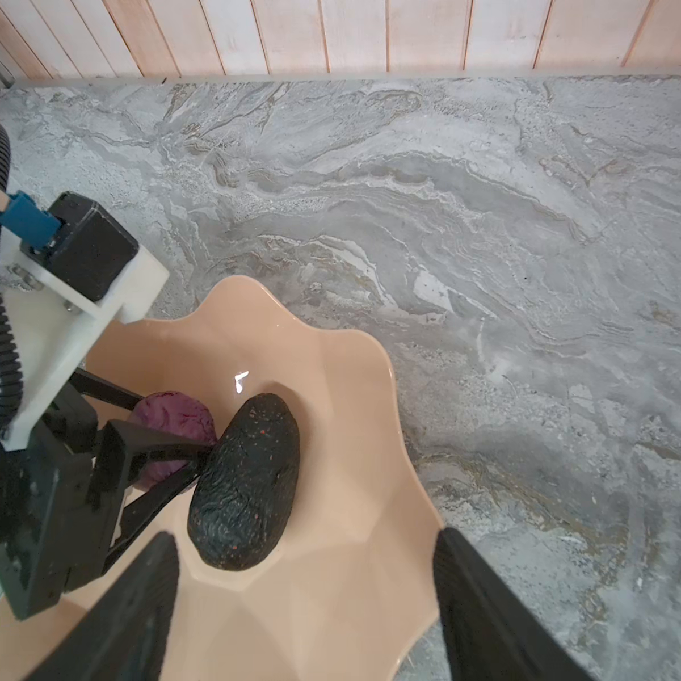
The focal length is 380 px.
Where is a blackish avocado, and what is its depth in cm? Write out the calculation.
Pixel: (242, 500)
Edges: (206, 465), (292, 500)
Span in the image = √((292 - 206)² + (500 - 465)²) = 93 px
Physical span ≈ 5.1 cm
Distance = focal length × physical span / span in the image = 380 × 5.1 / 93 = 20.8 cm
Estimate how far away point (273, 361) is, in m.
0.254
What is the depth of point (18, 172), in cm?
47.8
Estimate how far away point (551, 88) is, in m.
0.325
